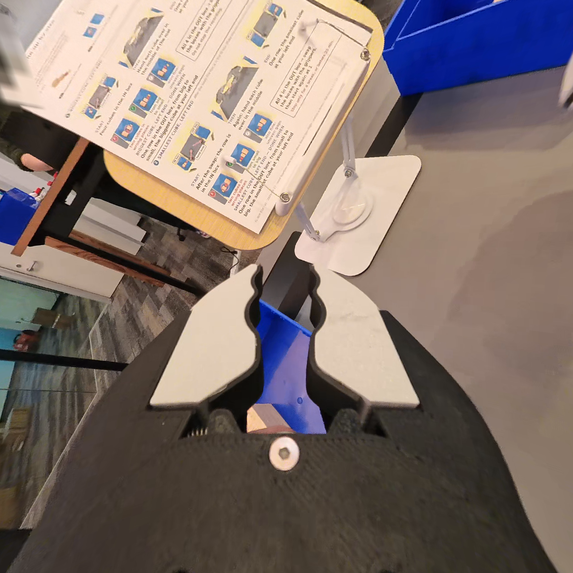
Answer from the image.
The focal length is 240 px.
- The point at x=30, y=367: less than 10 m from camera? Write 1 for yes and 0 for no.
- 1
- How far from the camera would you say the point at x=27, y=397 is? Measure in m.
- 4.15 m
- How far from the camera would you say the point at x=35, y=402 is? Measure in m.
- 3.96 m
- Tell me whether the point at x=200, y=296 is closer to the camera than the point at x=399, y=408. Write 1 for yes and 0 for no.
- 0
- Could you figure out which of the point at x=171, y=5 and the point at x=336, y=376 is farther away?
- the point at x=171, y=5
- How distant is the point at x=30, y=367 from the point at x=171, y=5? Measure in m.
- 6.68 m
